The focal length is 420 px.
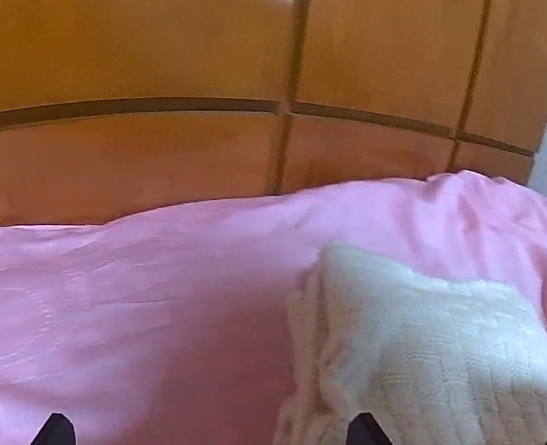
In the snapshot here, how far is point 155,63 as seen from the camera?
424 mm

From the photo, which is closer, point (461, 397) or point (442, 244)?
point (461, 397)

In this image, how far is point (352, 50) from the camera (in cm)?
52.2

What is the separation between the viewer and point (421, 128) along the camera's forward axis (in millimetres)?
648

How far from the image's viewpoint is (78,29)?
36.5 centimetres

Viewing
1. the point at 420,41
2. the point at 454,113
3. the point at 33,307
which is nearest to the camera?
the point at 33,307

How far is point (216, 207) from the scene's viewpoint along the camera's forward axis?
1.630 feet

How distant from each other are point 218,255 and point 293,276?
0.08 m

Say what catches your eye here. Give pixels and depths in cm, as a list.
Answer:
- wooden panelled headboard (140,30): 39.7 cm
- cream knitted garment (417,381): 20.6 cm
- pink sheet (5,348): 24.6 cm

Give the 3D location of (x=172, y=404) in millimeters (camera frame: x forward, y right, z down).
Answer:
(233, -61, 111)

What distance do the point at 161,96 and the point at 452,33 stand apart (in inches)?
18.21

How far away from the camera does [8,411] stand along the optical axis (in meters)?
0.20

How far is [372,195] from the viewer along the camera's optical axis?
555mm

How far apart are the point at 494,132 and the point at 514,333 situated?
61.2 centimetres

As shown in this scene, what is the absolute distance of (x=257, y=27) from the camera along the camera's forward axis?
1.491ft

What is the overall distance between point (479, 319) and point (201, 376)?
0.20 m

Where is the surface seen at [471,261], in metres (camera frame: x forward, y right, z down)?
(0.501, 0.260, 0.038)

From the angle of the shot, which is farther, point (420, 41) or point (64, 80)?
point (420, 41)
